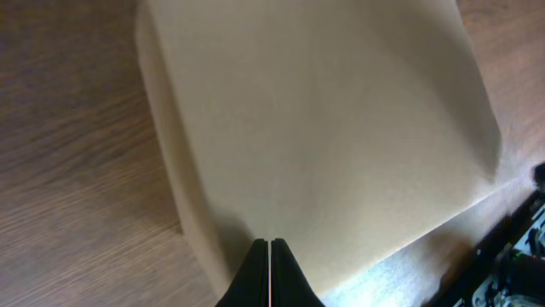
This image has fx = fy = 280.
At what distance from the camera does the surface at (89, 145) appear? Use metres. 0.181
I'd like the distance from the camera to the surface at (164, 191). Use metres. 0.203
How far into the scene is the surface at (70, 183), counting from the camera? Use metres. 0.177
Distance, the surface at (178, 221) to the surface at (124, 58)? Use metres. 0.122
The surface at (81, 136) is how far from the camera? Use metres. 0.179
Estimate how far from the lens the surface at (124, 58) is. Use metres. 0.189
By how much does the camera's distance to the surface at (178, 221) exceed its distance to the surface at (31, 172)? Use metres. 0.041
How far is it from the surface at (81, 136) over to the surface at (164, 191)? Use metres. 0.064
